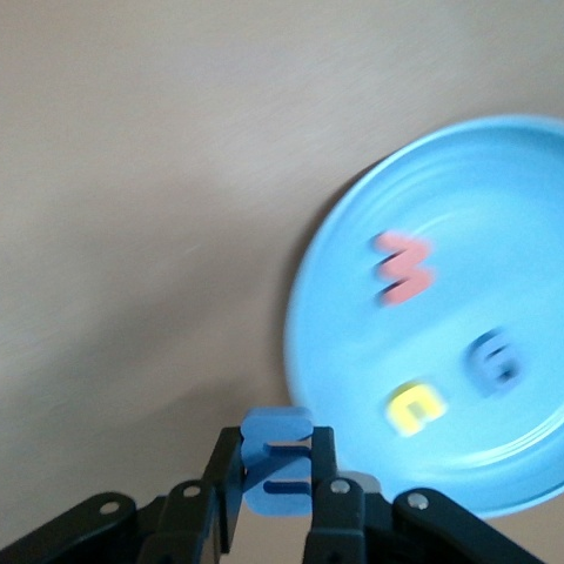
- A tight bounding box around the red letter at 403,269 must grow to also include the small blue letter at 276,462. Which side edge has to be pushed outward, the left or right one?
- Left.
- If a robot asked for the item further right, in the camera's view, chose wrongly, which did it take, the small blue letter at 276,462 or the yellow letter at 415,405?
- The small blue letter.
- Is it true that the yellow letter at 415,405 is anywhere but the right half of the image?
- No.
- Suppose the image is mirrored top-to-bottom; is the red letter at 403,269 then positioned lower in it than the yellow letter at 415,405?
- Yes.
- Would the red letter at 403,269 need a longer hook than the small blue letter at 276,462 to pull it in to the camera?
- Yes.
